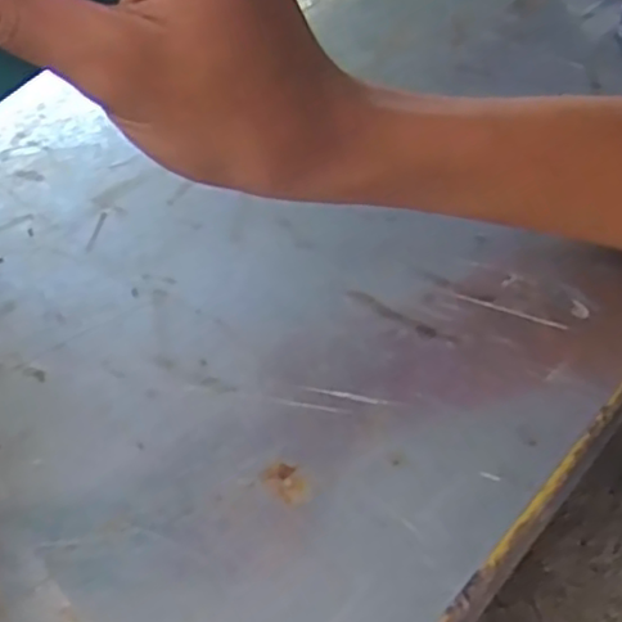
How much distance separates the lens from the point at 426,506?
0.207 m

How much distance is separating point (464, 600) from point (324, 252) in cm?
13.8

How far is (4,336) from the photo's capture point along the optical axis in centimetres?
26.8

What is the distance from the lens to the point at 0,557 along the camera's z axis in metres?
0.207

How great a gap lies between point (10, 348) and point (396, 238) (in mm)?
141

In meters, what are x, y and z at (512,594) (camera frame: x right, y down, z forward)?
(0.247, 0.346, 0.941)

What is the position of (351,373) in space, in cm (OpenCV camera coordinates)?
(1.3, 1.9, 24.2)

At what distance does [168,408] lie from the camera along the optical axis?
0.783 ft

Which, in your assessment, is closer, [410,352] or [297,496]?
[297,496]

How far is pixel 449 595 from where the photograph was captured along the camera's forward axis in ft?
0.627

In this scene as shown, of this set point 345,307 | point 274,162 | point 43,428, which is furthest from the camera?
point 345,307

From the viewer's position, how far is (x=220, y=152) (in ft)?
0.647

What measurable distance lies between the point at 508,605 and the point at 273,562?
0.827 metres

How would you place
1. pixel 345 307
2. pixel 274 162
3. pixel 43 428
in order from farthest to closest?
pixel 345 307 > pixel 43 428 > pixel 274 162

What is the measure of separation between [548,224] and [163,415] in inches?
5.35

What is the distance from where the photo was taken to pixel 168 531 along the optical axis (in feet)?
0.685

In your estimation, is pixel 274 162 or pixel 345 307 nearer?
pixel 274 162

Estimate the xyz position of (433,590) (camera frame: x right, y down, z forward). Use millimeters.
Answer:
(31, 69, 192)

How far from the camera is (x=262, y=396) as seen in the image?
0.783 feet

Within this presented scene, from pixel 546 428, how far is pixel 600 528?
33.93 inches

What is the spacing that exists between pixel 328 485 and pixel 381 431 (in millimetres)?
23

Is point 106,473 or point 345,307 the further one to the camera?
point 345,307

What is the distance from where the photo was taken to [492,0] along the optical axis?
456mm
